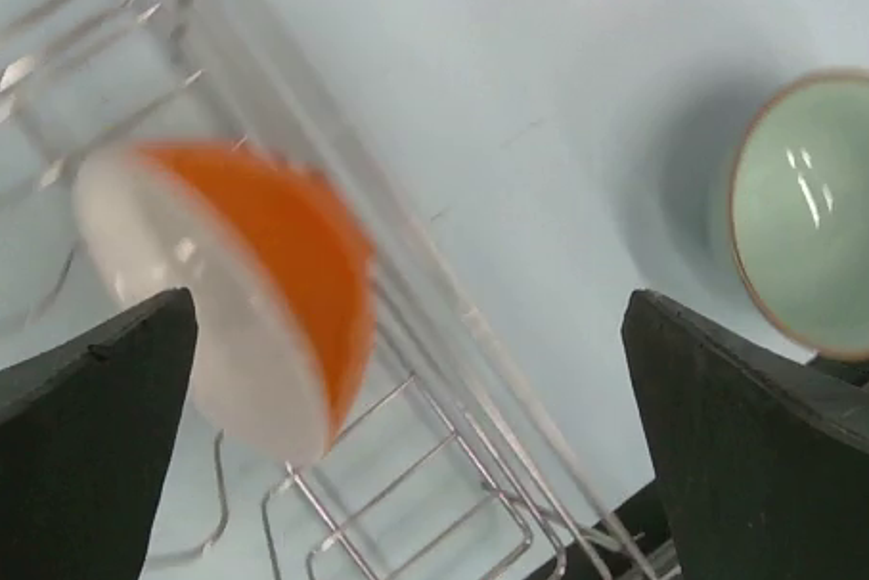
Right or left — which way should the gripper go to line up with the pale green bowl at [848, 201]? Right
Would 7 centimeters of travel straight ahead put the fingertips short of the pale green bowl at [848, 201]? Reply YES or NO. YES
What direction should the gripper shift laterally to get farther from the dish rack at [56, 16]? Right
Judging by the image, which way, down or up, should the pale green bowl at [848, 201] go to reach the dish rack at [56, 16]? Up
